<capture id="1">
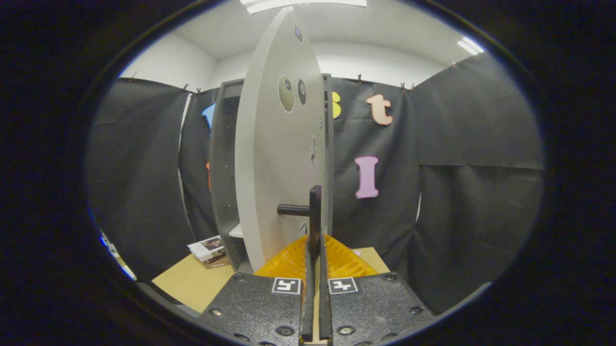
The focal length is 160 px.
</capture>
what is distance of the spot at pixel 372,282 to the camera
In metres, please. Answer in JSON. {"value_m": 0.056}
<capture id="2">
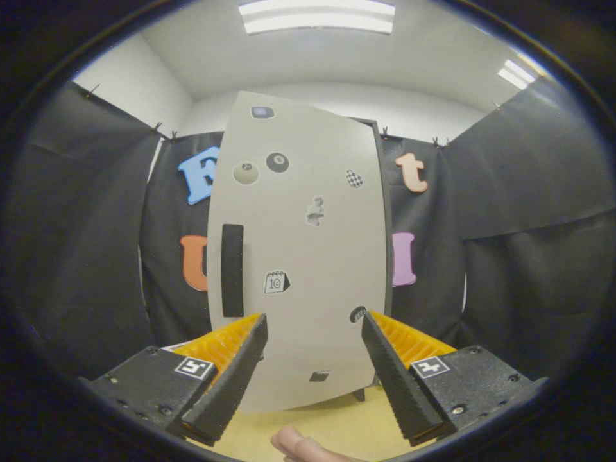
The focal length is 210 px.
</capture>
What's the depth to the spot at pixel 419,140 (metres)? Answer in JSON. {"value_m": 1.197}
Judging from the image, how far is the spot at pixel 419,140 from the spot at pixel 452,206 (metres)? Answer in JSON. {"value_m": 0.579}
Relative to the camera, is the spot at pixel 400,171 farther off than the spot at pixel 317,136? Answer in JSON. {"value": true}
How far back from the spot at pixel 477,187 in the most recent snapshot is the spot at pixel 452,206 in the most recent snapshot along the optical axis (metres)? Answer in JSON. {"value_m": 0.199}
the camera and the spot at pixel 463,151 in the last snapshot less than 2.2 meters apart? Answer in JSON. {"value": true}
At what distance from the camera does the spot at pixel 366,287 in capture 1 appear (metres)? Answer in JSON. {"value_m": 0.052}
